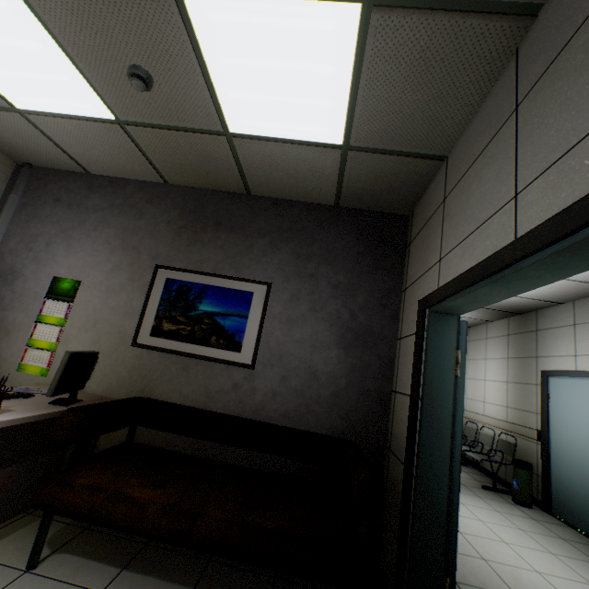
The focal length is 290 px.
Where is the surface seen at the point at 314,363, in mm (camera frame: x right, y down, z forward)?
(194, 682, 2889)

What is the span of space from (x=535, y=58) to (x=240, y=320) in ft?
8.91

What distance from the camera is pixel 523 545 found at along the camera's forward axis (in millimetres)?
3371

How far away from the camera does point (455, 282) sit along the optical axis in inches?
69.6

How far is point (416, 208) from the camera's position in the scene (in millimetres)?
2979

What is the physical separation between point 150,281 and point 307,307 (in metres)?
1.73

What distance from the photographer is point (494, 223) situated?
57.9 inches

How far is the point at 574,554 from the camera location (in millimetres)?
3381

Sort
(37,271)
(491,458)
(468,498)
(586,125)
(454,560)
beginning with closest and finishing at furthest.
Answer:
(586,125), (454,560), (37,271), (468,498), (491,458)

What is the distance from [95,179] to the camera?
3.55m

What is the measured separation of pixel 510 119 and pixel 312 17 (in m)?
1.15

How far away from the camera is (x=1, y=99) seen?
2.60 meters

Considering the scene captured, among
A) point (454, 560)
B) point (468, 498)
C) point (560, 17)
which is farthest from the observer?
point (468, 498)

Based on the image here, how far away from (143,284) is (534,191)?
3.30 m

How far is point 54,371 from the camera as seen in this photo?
9.91ft

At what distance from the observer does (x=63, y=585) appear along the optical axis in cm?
176

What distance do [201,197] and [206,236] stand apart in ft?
1.67

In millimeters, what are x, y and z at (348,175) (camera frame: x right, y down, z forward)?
(502, -1111, 2744)

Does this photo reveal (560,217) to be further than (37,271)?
No

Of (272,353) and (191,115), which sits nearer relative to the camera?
(191,115)

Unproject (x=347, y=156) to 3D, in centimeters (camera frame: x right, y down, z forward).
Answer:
(45, -117, 251)

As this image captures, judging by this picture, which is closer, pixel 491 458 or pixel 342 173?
pixel 342 173

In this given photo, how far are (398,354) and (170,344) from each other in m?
2.25
